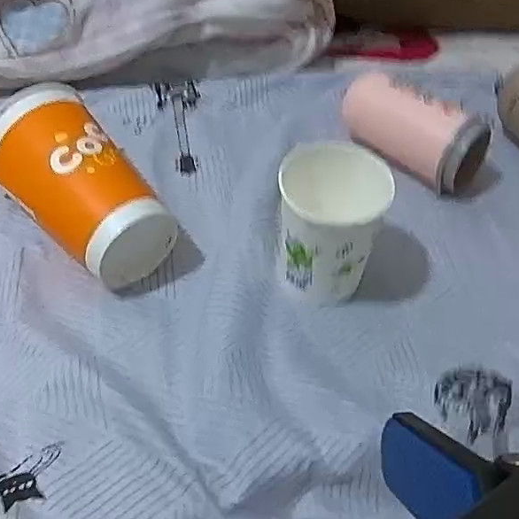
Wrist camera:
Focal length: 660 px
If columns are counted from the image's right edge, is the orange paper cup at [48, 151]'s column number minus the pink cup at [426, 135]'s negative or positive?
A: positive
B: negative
A
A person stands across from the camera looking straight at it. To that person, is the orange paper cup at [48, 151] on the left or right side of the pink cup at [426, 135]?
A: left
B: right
B
